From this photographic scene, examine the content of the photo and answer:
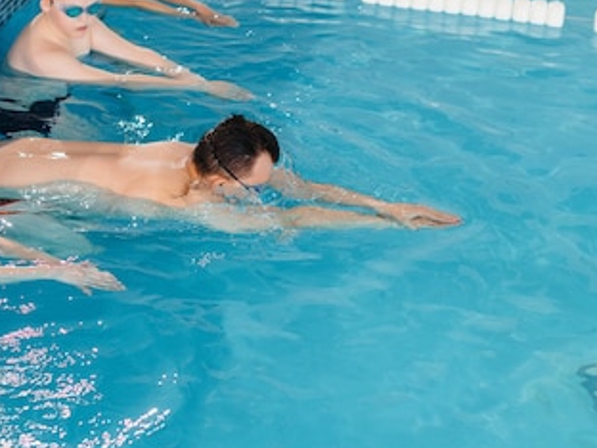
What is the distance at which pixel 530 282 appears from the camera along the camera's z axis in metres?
5.11

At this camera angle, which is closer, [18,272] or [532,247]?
[18,272]

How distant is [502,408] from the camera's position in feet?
14.7

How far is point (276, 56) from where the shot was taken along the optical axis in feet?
21.7

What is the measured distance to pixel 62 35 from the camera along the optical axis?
5.79 metres

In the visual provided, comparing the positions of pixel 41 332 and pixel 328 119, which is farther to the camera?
pixel 328 119

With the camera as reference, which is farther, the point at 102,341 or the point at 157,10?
the point at 157,10

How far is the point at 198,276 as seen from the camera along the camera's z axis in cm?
491

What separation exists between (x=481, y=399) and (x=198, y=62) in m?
2.52

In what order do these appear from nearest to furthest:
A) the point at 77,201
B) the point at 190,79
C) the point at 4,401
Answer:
1. the point at 4,401
2. the point at 77,201
3. the point at 190,79

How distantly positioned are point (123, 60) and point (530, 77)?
75.4 inches

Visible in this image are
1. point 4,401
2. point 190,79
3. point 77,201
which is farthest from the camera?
point 190,79

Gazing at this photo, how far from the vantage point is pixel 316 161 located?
18.5 feet

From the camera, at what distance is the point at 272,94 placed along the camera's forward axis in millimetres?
6196

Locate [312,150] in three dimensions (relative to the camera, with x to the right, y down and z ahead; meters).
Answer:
(0.06, -0.29, 5.72)

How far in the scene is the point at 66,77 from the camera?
19.0 ft

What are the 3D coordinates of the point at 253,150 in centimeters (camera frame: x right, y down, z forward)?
(-15, -24, 466)

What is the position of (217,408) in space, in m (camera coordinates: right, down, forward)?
(-0.25, 0.56, 4.34)

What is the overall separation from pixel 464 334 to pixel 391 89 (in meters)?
1.86

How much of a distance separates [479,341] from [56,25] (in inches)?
87.5

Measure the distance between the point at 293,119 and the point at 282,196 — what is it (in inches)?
30.2

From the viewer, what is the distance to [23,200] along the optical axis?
16.1 feet

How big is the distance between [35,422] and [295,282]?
1.19m
